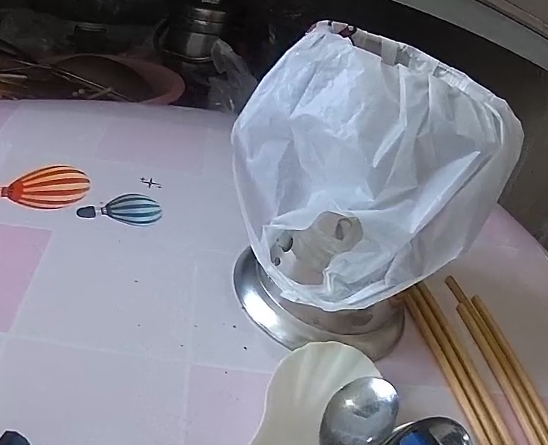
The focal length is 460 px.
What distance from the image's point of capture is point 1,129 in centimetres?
38.2

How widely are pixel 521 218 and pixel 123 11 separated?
0.74 m

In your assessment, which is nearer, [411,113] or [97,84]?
[411,113]

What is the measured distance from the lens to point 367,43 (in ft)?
0.84

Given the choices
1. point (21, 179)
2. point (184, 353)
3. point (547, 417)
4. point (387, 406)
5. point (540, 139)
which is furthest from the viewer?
point (540, 139)

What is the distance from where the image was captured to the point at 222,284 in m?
0.29

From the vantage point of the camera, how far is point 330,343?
0.800 ft

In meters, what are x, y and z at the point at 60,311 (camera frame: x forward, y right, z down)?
(0.237, -0.121, 0.048)

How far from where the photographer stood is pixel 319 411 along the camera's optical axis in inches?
8.90

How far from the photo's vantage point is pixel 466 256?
41.5cm

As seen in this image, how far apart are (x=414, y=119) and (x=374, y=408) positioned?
0.14 metres

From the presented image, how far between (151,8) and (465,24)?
0.57 meters

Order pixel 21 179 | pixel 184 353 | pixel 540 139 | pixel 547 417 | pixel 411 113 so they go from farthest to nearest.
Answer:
pixel 540 139
pixel 21 179
pixel 547 417
pixel 184 353
pixel 411 113

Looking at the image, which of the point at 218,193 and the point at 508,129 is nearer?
the point at 508,129

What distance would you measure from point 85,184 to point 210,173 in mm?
109

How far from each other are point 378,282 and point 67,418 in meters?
0.16

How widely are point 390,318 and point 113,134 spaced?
30.0 centimetres

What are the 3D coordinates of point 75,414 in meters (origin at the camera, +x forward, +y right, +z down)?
(0.188, -0.093, 0.088)

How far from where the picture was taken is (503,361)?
0.30 metres

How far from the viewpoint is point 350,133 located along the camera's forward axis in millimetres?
186

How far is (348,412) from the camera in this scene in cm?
21.8

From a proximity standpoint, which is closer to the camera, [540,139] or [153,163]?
[153,163]

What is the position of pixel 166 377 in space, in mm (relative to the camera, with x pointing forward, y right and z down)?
(221, -55, 79)
